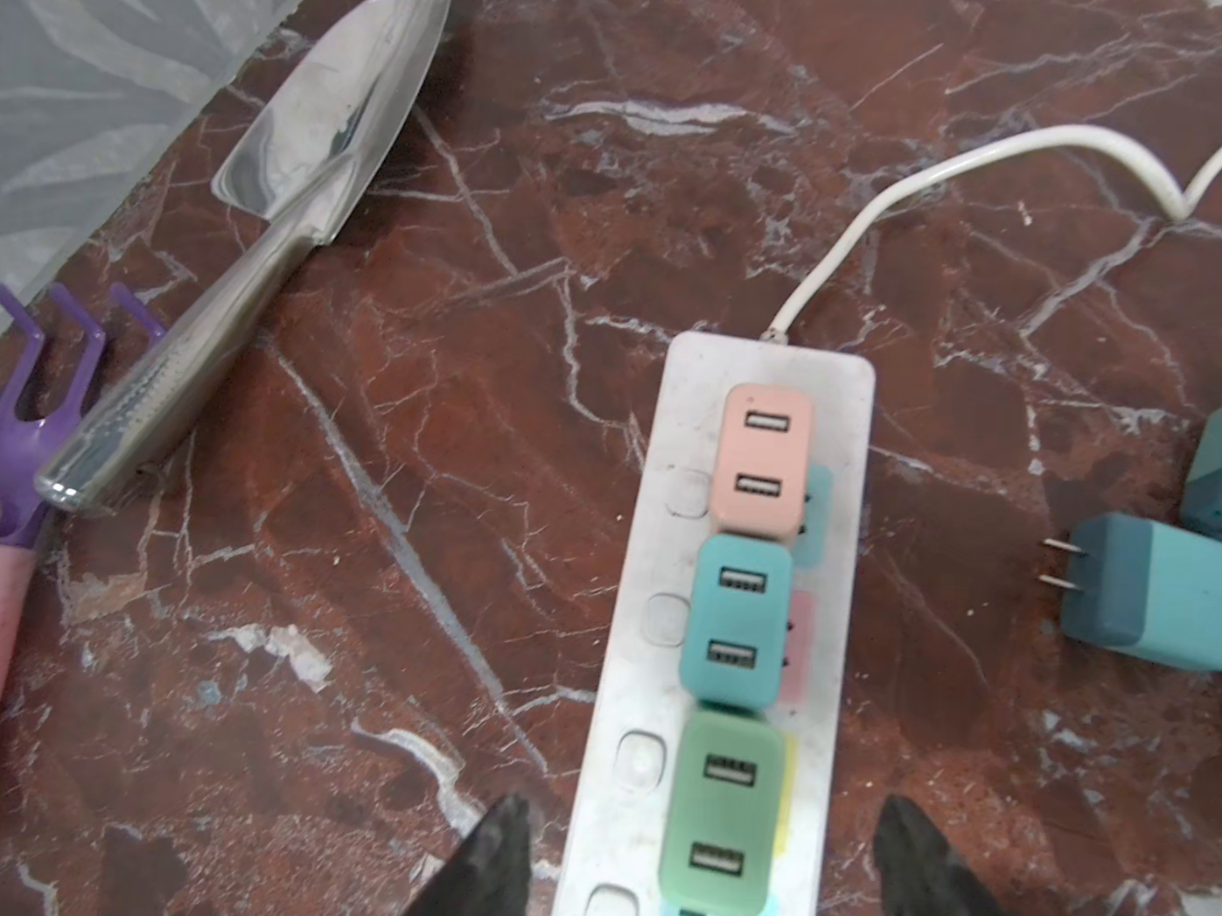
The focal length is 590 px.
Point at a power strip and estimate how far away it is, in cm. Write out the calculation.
Pixel: (632, 682)
Edge pixels: (603, 666), (839, 703)
Span in the image = sqrt((839 - 603)^2 + (703 - 666)^2) = 239 px
True span ≈ 7.8 cm
Depth = focal length * true span / span in the image = 590 * 7.8 / 239 = 19.3 cm
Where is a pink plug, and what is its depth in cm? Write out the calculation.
Pixel: (764, 463)
Edge pixels: (752, 535), (773, 384)
Span in the image = sqrt((773 - 752)^2 + (535 - 384)^2) = 152 px
True span ≈ 4.2 cm
Depth = focal length * true span / span in the image = 590 * 4.2 / 152 = 16.3 cm
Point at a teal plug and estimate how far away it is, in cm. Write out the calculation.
Pixel: (738, 619)
Edge pixels: (688, 614), (786, 630)
Span in the image = sqrt((786 - 688)^2 + (630 - 614)^2) = 99 px
True span ≈ 2.6 cm
Depth = focal length * true span / span in the image = 590 * 2.6 / 99 = 15.5 cm
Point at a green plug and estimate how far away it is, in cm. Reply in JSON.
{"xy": [721, 818], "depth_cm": 14.2}
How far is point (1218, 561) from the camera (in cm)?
19.9
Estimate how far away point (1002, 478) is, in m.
0.237
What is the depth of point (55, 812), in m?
0.225
